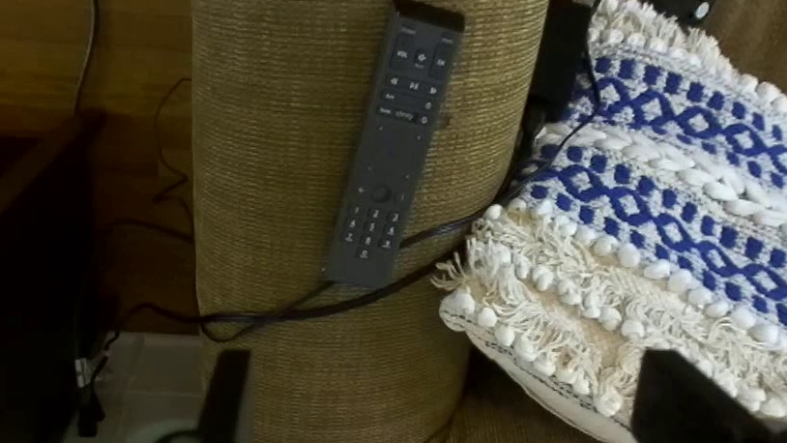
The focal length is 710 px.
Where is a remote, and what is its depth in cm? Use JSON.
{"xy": [398, 143], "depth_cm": 43.7}
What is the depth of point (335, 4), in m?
0.416
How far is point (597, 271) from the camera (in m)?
0.512
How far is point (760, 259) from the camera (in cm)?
57.7
